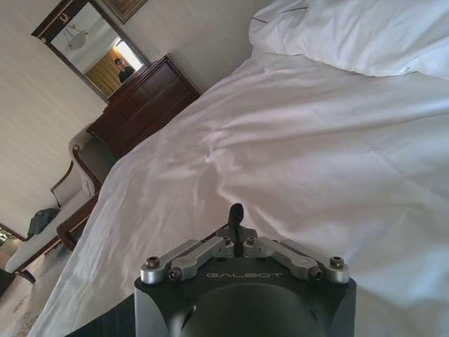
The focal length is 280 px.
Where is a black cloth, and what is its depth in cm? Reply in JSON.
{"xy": [128, 71], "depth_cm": 310.9}
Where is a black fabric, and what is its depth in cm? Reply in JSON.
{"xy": [43, 217], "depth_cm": 329.3}
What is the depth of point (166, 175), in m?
0.866
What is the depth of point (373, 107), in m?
0.423
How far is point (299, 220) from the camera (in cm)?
38.5
